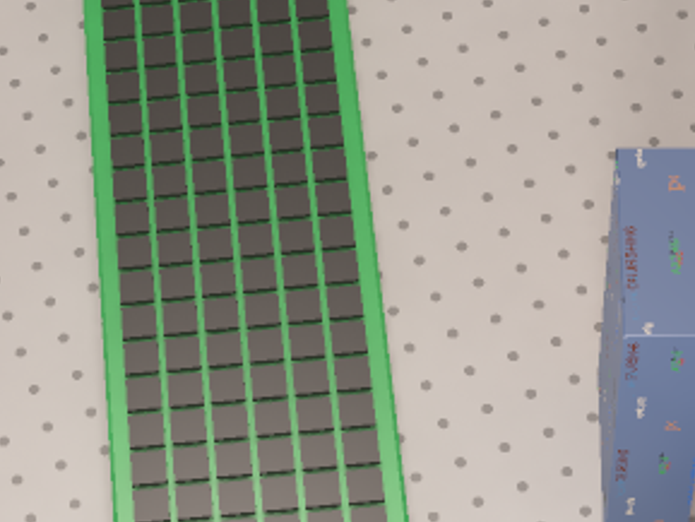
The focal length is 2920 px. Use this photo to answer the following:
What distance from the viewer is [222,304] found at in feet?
4.42

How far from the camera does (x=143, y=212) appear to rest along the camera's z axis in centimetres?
137.3

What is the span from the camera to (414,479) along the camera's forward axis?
1314mm

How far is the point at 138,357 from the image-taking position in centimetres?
133.2

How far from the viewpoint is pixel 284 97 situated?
1.41 m
